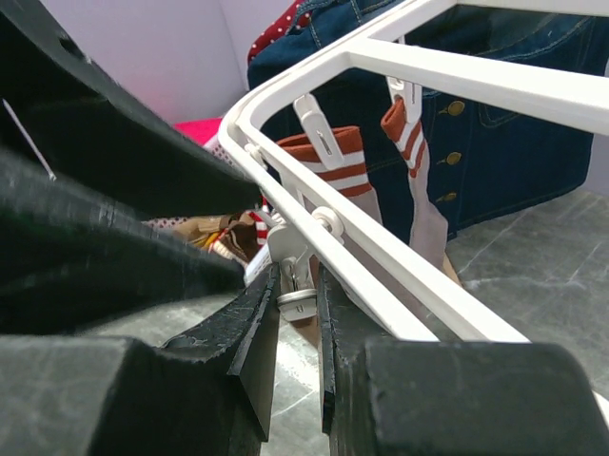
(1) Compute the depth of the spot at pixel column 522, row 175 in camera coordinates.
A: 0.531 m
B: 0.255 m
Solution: A
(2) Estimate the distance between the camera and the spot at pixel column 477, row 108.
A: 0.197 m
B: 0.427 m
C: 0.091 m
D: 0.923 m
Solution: B
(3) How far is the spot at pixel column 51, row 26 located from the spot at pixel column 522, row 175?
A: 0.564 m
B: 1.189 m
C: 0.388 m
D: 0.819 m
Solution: A
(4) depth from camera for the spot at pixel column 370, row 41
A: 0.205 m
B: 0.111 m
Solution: A
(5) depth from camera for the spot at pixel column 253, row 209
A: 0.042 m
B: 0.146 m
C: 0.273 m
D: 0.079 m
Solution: B
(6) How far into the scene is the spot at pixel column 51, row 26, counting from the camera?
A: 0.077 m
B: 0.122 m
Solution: B
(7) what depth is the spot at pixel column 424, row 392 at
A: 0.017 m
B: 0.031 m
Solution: B
